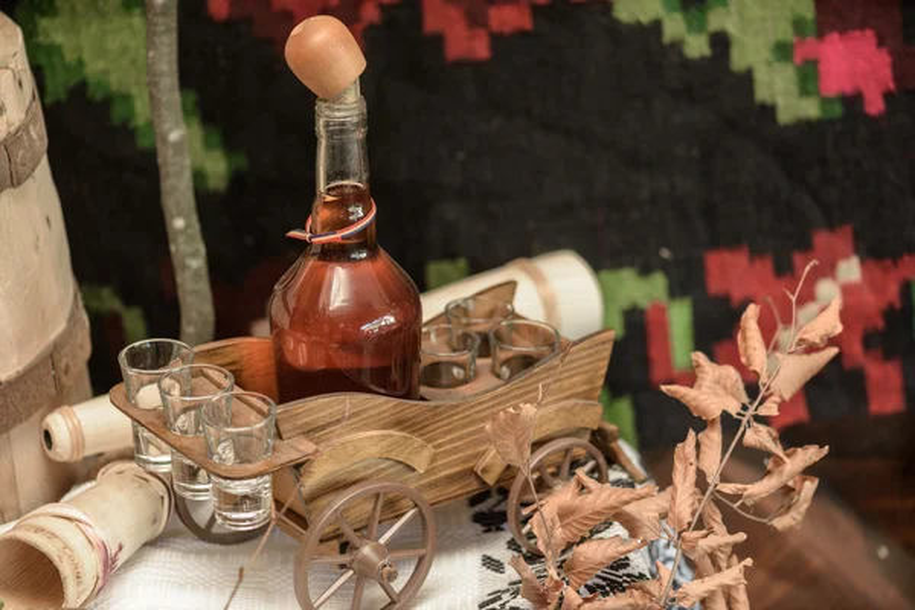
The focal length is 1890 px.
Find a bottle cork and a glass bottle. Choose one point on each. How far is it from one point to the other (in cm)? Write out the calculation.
Bottle cork: at (324, 55), depth ≈ 94.5 cm
Glass bottle: at (343, 282), depth ≈ 100.0 cm
Gap in the image plane ≈ 11.3 cm
Depth gap = 100.0 - 94.5 = 5.5 cm
Distance = sqrt(gap in the image plane^2 + depth gap^2) = sqrt(11.3^2 + 5.5^2) = 12.6 cm
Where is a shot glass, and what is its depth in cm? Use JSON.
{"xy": [240, 446], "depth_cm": 94.3}
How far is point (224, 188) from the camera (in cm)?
124.7
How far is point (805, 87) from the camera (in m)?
1.266
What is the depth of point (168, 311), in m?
1.285
